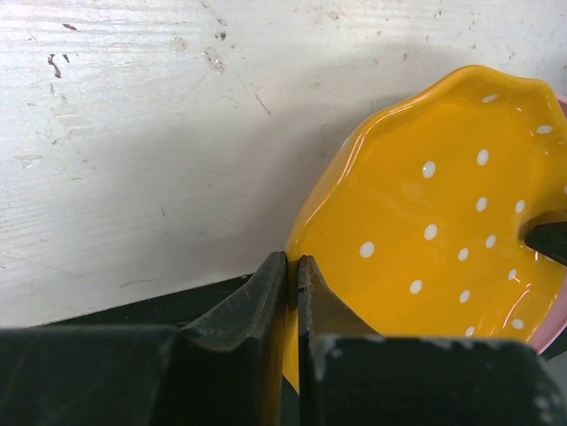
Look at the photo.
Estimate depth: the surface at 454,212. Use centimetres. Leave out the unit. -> 19.0
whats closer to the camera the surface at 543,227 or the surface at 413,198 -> surface at 413,198
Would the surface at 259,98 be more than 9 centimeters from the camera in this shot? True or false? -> True.
